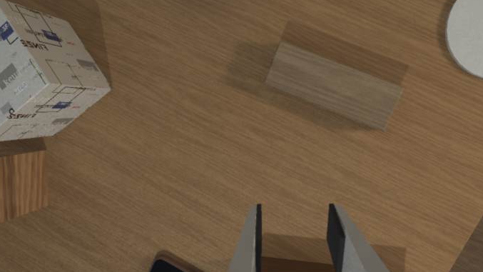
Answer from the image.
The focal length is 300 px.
Determine if the box near (27, 73) is positioned left of the end effector.
Answer: Yes
fingers -> the block near (333, 86): lateral, vertical, depth? A rough figure will do. Write numbers in words.
Answer: Right five centimetres, then up two centimetres, then forward sixteen centimetres
How far across, left or right, is the spot at (420, 36) from the jaws? A rough figure will do. Write numbers in words.
Answer: Right twelve centimetres
Estimate the sideways and vertical offset of the spot at (179, 47) from the gripper's line of sight. A rough figure will do. Write numbers in words.
Answer: Left ten centimetres, then up five centimetres
To point directly at the spot at (420, 36), which way does the arm need to shift in the wrist camera view, upward or downward?
Answer: Up
the move, not forward, that aims the claw at the spot at (98, 87)? A rough figure will do. Write numbers in words.
Answer: Left eighteen centimetres, then up one centimetre
depth of the box near (27, 73)
A rough figure will do. Write numbers in words.
Answer: Twenty-four centimetres
how far forward along the tool axis is the spot at (179, 47) relative to the finger tips
A rough figure will do. Write numbers in words.
Answer: Twenty-two centimetres
